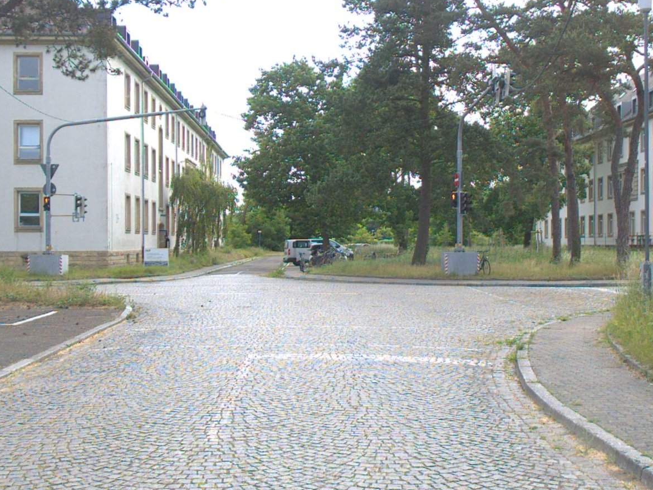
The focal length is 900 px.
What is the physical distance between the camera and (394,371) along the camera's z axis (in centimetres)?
1104

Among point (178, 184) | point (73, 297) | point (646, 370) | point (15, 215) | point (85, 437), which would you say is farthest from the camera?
point (178, 184)

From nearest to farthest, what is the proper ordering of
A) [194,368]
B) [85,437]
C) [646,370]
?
[85,437] → [646,370] → [194,368]

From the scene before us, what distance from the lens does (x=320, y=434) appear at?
744 cm

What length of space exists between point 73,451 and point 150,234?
55.0 m

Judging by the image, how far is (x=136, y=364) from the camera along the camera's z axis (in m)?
11.9

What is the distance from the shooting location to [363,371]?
1094cm

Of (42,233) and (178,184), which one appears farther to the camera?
(178,184)

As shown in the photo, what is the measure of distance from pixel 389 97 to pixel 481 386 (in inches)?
1414

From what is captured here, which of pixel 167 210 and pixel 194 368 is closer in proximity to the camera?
pixel 194 368

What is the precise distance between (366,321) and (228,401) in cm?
919

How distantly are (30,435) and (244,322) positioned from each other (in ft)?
33.5

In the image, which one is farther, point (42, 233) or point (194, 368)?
point (42, 233)

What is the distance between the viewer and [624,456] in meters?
6.55

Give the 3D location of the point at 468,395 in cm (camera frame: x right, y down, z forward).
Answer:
(151, 152, 952)

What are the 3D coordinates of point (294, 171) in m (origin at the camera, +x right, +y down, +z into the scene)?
(-2.06, -4.53, 58.14)

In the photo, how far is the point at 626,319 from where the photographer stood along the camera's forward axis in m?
13.5

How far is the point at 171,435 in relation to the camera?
7.32 m

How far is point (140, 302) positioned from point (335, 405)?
16.6 metres

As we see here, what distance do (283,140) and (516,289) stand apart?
2823 centimetres

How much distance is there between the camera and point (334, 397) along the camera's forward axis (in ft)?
30.0

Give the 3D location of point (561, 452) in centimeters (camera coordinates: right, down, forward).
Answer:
(182, 153, 691)

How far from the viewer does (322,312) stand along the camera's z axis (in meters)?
19.9
